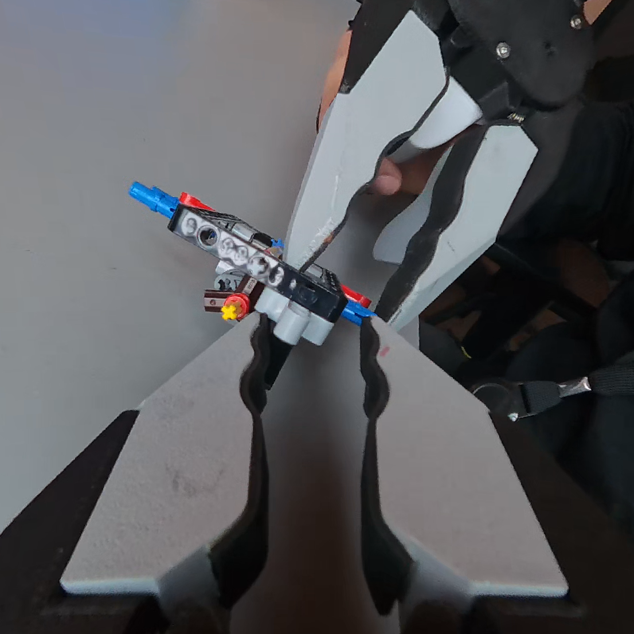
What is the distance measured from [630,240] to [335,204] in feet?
1.14

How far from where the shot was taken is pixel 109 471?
0.256 feet

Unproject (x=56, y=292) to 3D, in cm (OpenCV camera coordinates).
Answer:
(-9.6, -0.8, 17.3)

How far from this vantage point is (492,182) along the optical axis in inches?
6.95

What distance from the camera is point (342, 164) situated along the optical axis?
155 millimetres

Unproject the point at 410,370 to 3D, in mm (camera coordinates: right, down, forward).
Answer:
(21, 13, 105)

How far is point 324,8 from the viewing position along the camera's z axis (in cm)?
48.8

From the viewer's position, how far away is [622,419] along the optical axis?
236 mm

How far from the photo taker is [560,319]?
51.6cm

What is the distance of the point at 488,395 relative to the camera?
0.27 meters

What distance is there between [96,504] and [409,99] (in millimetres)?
155

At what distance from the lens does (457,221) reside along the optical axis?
0.556ft

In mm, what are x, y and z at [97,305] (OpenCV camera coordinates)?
(-84, -3, 177)

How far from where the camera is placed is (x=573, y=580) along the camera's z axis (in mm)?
60
